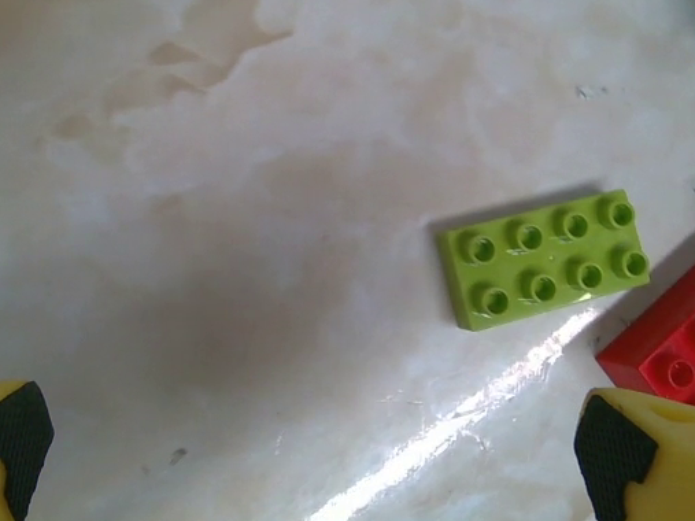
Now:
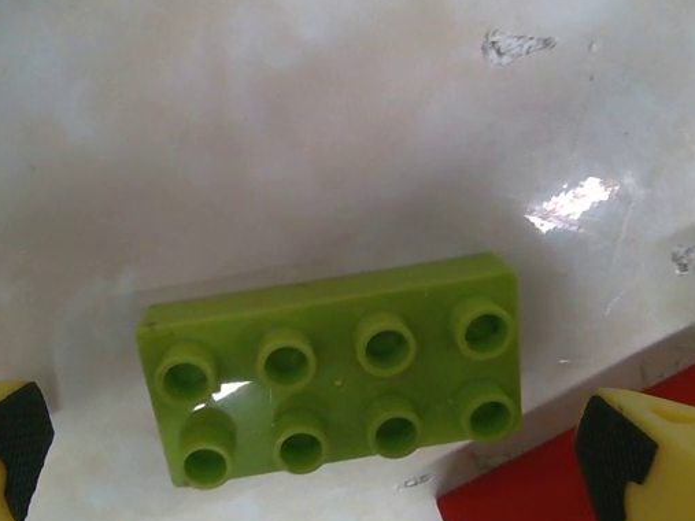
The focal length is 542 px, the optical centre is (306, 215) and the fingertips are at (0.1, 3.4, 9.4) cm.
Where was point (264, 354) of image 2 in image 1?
[520, 232]
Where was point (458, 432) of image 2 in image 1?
[622, 274]
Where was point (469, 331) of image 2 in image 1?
[614, 214]
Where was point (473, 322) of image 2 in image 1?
[615, 210]
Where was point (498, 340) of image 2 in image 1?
[628, 219]
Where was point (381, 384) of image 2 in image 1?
[576, 247]
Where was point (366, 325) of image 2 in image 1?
[566, 212]
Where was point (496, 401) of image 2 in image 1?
[637, 253]
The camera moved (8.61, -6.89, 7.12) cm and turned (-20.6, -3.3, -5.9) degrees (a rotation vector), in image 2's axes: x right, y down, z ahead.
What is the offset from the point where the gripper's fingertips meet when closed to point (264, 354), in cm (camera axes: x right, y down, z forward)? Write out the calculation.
In image 1: (520, 232)
Lens distortion: small
Corrected for the turn = (520, 232) rotated by (20.6, 3.3, 5.9) degrees = (576, 55)
Parallax in x = 576 - 264 = 312 px
Pixels from centre = 576 - 306 = 270 px
Depth = (focal length × move right - pixels from centre × move ahead) / parallax = (542 × 8.61 - 270 × 7.12) / 312 = (4666.62 - 1922.4) / 312 = 2744.22 / 312 = 8.8 cm
Right of the camera = (x - centre x) × depth / focal length = (264 - 306) × 8.8 / 542 = -0.7 cm
Down from the camera = (y - centre y) × depth / focal length = (354 - 215) × 8.8 / 542 = 2.3 cm
Offset = (right, down, depth) - fingertips = (-0.7, 2.3, 8.8) - (0.1, 3.4, 9.4) = (-0.8, -1.1, -0.6) cm
Is that point where the fingertips would close? maybe
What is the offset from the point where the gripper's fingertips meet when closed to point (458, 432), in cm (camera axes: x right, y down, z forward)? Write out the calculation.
In image 1: (622, 274)
Lens distortion: small
Corrected for the turn = (622, 274) rotated by (20.6, 3.3, 5.9) degrees = (673, 111)
Parallax in y = 111 - 432 = -321 px
Pixels from centre = 111 - 215 = -104 px
Depth = (focal length × move down - pixels from centre × move ahead) / parallax = (542 × (-6.89) - (-104) × 7.12) / (-321) = (-3734.38 - (-740.48)) / (-321) = -2993.9 / (-321) = 9.3 cm
Right of the camera = (x - centre x) × depth / focal length = (458 - 306) × 9.3 / 542 = 2.6 cm
Down from the camera = (y - centre y) × depth / focal length = (432 - 215) × 9.3 / 542 = 3.7 cm
Offset = (right, down, depth) - fingertips = (2.6, 3.7, 9.3) - (0.1, 3.4, 9.4) = (2.5, 0.3, -0.1) cm
Is that point where the fingertips would close? maybe
